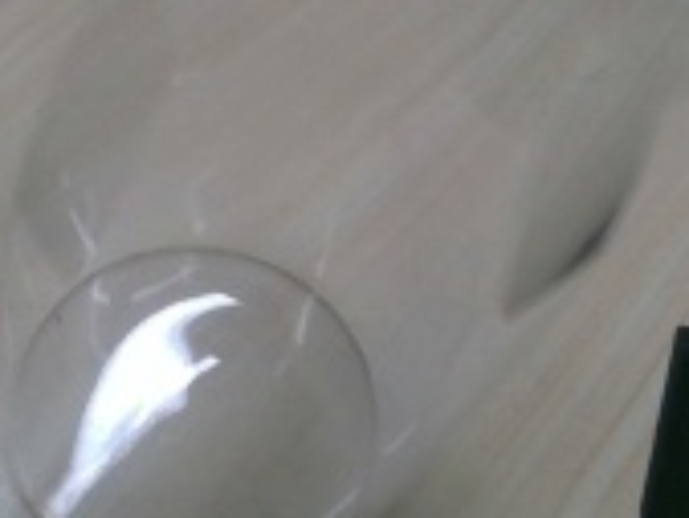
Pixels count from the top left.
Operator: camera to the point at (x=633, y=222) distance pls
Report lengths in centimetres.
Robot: 18.9
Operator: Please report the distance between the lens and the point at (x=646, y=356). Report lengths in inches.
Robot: 6.7
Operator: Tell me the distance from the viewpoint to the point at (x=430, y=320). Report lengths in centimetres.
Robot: 16.2
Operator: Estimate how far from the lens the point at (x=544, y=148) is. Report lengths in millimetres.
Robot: 195
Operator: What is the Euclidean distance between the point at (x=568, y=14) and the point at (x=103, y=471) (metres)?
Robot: 0.155
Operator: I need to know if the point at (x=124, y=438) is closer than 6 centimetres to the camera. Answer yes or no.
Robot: no
